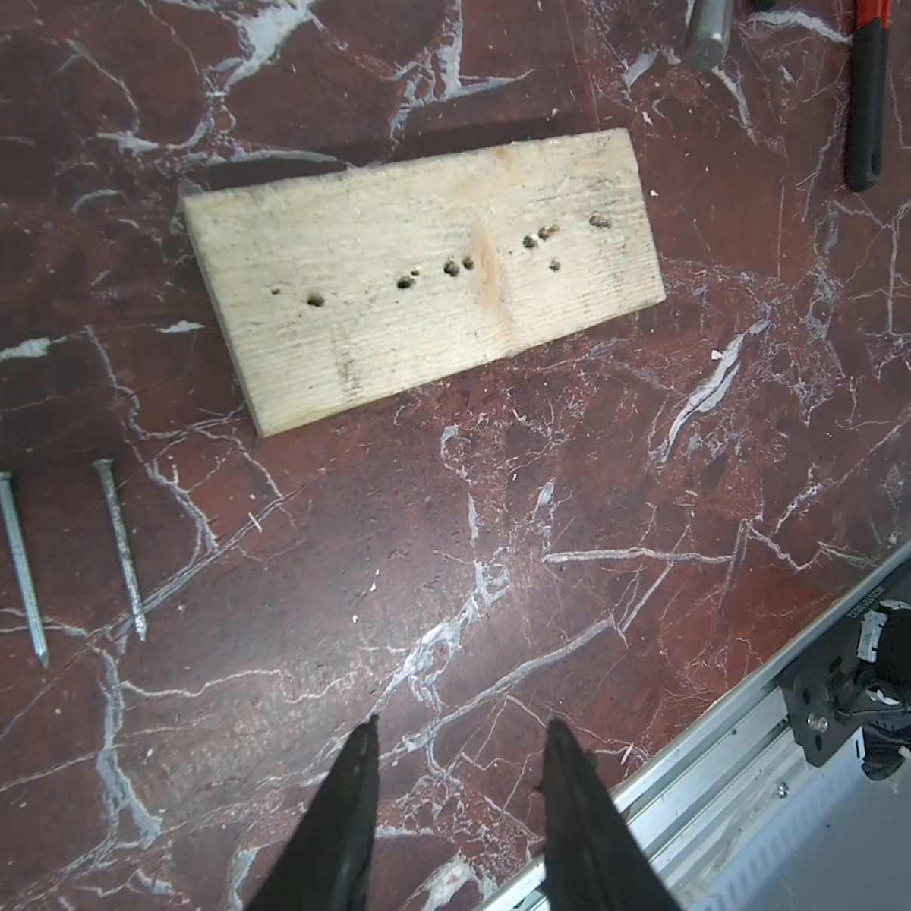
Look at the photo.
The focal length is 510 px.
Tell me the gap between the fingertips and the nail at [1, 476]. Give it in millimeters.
Looks like 185 mm.
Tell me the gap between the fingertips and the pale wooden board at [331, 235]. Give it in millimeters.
Looks like 164 mm.
